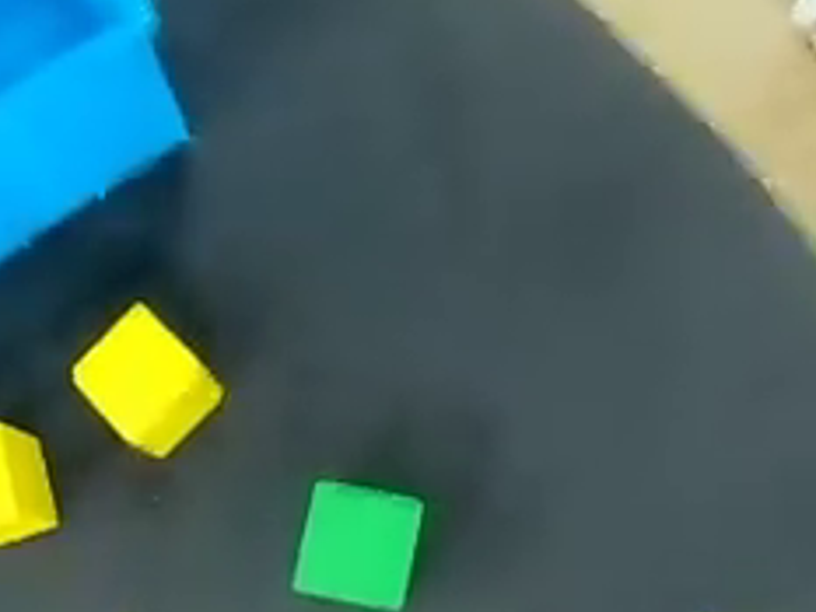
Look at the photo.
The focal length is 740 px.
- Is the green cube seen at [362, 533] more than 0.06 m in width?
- No
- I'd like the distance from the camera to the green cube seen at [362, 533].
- Approximately 7.5 in
